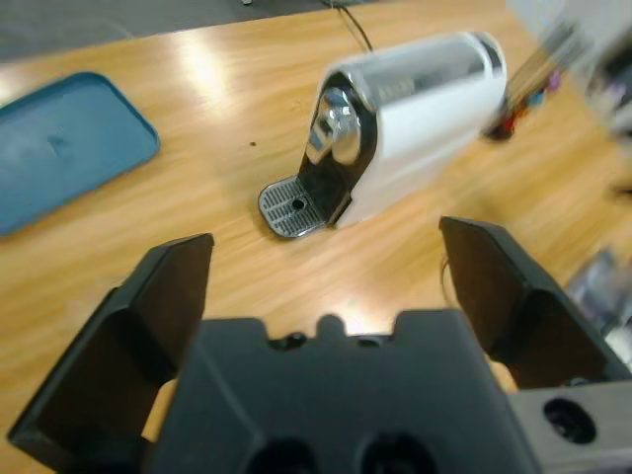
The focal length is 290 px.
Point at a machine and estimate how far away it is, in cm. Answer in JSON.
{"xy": [405, 128], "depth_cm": 26.3}
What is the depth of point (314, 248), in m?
0.421
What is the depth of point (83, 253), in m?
0.335
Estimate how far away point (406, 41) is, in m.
0.625
